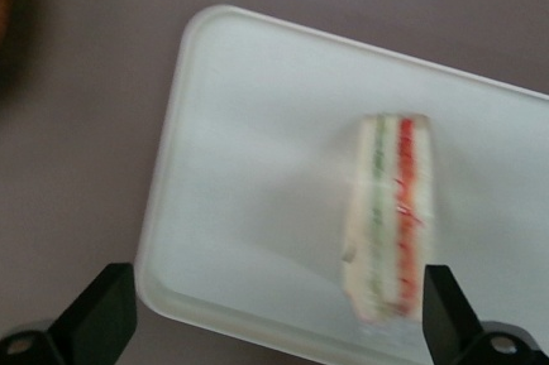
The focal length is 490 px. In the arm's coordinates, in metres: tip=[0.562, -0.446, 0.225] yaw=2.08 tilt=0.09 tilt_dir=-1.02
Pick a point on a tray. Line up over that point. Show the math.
Tray: at (252, 145)
Going straight down, the gripper lands at: (327, 133)
Error right in the picture ≈ -0.060 m
Error up in the picture ≈ -0.010 m
Picture right, in the arm's axes = (cos(yaw), sin(yaw)) = (cos(2.08), sin(2.08)) = (-0.487, 0.873)
Picture up, in the arm's axes = (-sin(yaw), cos(yaw)) = (-0.873, -0.487)
Move = error right × picture right + error up × picture up = -0.060 × (-0.487, 0.873) + (-0.010) × (-0.873, -0.487) = (0.038, -0.048) m
New position = tip + move = (0.562, -0.446) + (0.038, -0.048) = (0.600, -0.494) m
Length of the move = √(0.038² + (-0.048)²) = 0.061 m
Already lined up (within 0.02 m)? 0.061 ≥ 0.02, so no
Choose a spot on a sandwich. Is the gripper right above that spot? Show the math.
Sandwich: at (390, 216)
Going straight down, the gripper lands at: (327, 133)
Error right in the picture ≈ 0.046 m
Error up in the picture ≈ -0.051 m
Picture right, in the arm's axes = (cos(yaw), sin(yaw)) = (cos(2.08), sin(2.08)) = (-0.487, 0.873)
Picture up, in the arm's axes = (-sin(yaw), cos(yaw)) = (-0.873, -0.487)
Move = error right × picture right + error up × picture up = 0.046 × (-0.487, 0.873) + (-0.051) × (-0.873, -0.487) = (0.022, 0.065) m
New position = tip + move = (0.562, -0.446) + (0.022, 0.065) = (0.584, -0.381) m
Length of the move = √(0.022² + 0.065²) = 0.069 m
Lined up (within 0.02 m)? 0.069 ≥ 0.02, so no
